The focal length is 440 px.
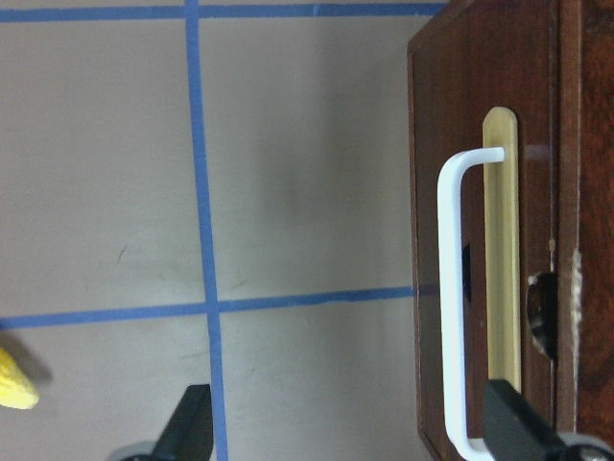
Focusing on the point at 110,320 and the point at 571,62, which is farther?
the point at 110,320

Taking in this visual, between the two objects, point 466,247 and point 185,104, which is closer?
point 466,247

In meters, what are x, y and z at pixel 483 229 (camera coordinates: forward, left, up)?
(0.256, -0.100, 0.002)

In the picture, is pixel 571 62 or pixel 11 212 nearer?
pixel 571 62

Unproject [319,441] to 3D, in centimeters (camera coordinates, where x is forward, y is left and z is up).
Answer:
(40.5, -0.9, -19.0)

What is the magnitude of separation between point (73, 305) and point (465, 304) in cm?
30.9

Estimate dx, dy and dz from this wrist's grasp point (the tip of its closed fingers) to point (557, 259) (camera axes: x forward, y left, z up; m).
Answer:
(0.033, -0.096, 0.046)

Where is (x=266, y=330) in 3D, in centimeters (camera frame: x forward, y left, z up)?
(38.9, 3.8, -8.6)

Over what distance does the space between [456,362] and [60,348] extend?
1.045 feet

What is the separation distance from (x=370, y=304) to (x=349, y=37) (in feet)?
0.75

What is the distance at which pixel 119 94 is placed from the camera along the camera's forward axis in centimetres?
35.6

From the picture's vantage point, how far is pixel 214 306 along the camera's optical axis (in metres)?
0.38

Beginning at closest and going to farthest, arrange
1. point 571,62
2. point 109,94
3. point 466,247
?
point 571,62
point 466,247
point 109,94

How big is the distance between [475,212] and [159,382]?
0.29m

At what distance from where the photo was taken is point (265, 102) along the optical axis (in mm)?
368

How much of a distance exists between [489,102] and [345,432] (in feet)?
1.02

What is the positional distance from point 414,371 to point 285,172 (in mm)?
216

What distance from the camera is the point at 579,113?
0.18 meters

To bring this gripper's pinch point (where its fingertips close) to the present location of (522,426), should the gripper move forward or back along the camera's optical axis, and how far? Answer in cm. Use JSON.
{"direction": "back", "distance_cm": 4.3}

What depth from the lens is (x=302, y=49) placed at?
367 millimetres

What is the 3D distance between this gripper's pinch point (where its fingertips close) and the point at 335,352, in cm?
24.3

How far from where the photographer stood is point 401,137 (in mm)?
383

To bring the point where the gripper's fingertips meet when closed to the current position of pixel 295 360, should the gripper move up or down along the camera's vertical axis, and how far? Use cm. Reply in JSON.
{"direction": "down", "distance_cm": 5.6}

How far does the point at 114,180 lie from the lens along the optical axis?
0.36m

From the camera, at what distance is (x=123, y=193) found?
14.34 inches

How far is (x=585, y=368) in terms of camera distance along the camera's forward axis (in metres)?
0.19

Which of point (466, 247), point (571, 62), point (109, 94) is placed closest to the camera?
point (571, 62)
